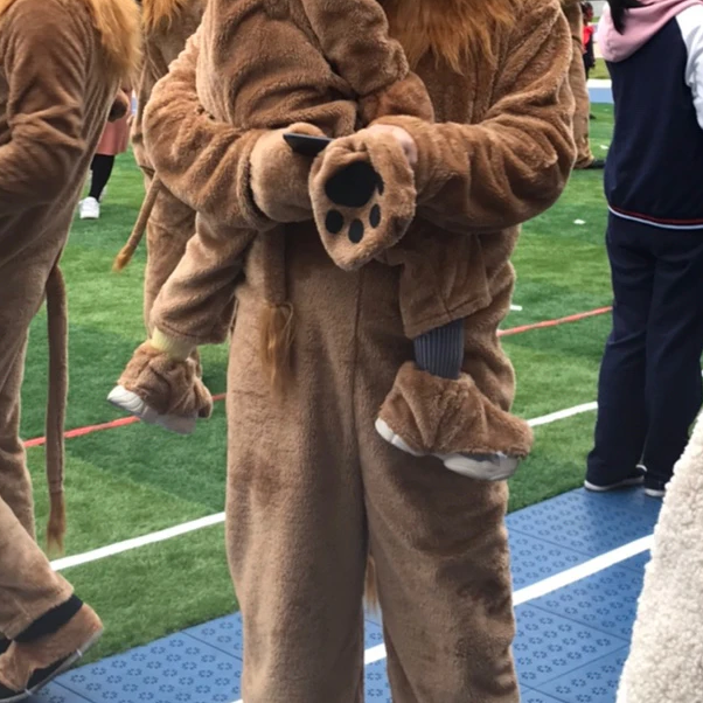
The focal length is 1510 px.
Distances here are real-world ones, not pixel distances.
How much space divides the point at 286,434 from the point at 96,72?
129 centimetres

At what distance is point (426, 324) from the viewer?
2.52 m

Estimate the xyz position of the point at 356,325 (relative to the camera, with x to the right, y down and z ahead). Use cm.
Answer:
(1, -4, 256)

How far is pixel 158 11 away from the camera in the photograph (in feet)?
19.6

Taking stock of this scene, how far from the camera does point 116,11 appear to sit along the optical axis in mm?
3509

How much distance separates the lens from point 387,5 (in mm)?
2569

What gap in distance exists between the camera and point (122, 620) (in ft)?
13.8

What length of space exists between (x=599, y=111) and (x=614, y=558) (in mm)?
13760

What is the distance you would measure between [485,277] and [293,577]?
622 mm

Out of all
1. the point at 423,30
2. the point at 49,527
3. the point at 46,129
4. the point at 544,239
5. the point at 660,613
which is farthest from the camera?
the point at 544,239

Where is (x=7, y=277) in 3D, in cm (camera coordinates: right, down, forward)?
(-81, -17, 353)

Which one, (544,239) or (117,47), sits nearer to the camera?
(117,47)

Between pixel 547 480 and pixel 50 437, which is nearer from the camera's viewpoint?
pixel 50 437

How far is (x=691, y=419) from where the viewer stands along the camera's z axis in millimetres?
5374

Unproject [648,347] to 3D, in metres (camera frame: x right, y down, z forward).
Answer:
(1.02, -0.02, 5.20)

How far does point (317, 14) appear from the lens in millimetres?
2406

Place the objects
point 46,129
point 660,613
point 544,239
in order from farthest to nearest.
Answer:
point 544,239 > point 46,129 > point 660,613

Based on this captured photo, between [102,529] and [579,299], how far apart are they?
13.6 feet

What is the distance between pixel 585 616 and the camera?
4.32 m

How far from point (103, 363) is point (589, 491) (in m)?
2.54

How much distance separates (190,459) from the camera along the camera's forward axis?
5.53m

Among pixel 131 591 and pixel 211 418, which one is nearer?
pixel 131 591

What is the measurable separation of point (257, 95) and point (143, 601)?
7.20ft
